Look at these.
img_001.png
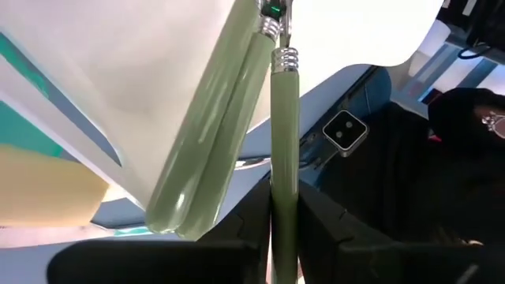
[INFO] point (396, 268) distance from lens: 3.9 cm.
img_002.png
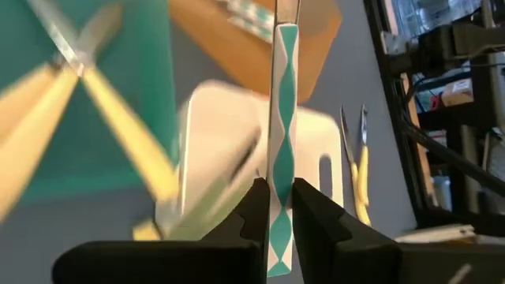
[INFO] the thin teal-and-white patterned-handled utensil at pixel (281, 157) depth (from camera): 9.3 cm.
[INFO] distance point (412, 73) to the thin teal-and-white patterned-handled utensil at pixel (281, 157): 58.7 cm.
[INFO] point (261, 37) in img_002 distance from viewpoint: 35.6 cm.
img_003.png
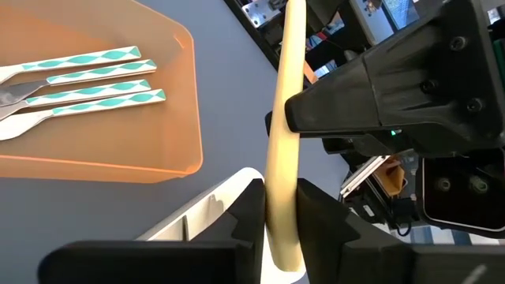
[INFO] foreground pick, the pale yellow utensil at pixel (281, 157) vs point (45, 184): The pale yellow utensil at pixel (281, 157).
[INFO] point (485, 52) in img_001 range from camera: 57.1 cm.
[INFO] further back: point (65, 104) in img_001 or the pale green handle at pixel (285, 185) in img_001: Point (65, 104) in img_001.
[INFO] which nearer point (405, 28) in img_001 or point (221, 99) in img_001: Point (221, 99) in img_001.
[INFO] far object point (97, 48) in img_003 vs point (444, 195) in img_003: Point (97, 48) in img_003.
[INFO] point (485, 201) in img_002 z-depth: 73.6 cm.
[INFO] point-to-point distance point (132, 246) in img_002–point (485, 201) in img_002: 99.5 cm.
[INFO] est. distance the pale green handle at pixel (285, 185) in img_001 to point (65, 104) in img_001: 12.2 cm.
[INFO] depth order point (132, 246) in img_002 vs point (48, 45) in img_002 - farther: Point (48, 45) in img_002.
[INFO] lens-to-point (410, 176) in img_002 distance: 59.0 cm.
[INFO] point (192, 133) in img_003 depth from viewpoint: 27.3 cm.
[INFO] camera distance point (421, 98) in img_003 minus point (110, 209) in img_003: -13.9 cm.
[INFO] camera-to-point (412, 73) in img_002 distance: 55.0 cm.
